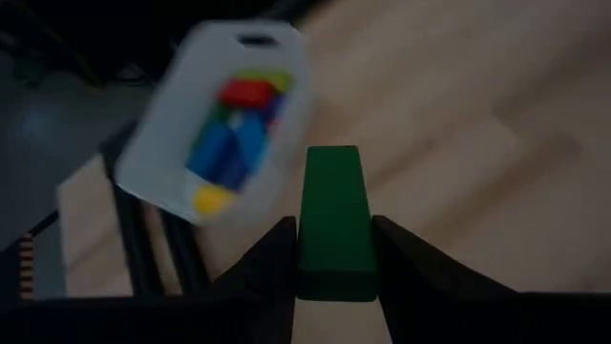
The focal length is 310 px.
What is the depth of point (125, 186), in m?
0.273
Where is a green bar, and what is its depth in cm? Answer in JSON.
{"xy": [333, 215], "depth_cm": 10.1}
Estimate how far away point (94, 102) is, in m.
1.980
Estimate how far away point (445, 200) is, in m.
0.252
